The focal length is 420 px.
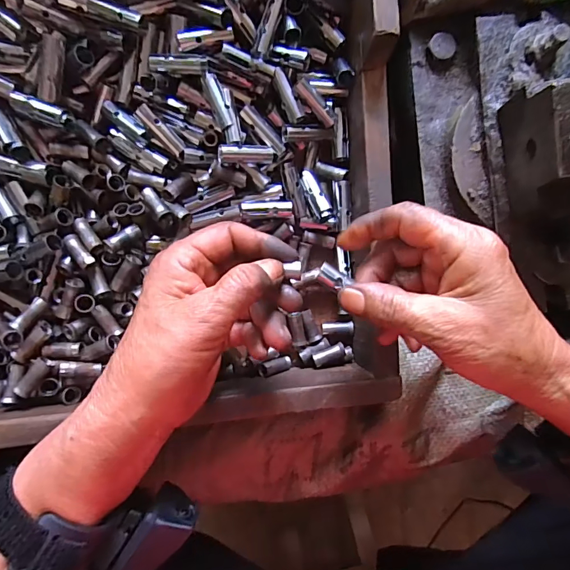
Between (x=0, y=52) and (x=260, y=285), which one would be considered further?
(x=0, y=52)

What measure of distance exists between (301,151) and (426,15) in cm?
12.3

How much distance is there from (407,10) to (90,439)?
32.8 cm

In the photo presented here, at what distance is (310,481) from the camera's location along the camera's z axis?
337 mm

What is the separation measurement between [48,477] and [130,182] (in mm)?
184

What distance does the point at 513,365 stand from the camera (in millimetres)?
199

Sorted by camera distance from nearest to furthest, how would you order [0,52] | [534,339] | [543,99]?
[534,339] → [543,99] → [0,52]

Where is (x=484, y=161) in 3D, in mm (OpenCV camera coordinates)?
(137, -84, 284)

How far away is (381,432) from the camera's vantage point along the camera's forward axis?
0.311 m

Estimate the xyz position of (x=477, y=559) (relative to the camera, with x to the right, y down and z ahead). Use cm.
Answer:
(18.7, 26.6, 40.4)

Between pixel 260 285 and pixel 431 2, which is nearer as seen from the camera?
pixel 260 285

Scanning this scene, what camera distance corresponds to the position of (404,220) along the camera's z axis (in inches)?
8.81

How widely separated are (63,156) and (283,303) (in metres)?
0.183

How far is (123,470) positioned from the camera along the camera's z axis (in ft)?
0.731

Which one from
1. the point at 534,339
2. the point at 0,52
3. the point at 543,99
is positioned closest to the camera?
the point at 534,339

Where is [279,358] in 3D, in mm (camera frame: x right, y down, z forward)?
(-4, 56, 320)

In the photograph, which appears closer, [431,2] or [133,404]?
[133,404]

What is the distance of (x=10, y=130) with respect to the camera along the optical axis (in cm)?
27.3

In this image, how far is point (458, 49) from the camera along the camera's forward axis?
11.37 inches

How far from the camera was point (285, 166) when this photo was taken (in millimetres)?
304

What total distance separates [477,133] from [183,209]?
209mm

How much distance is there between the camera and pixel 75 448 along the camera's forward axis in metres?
0.205

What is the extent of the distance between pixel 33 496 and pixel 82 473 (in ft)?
0.088
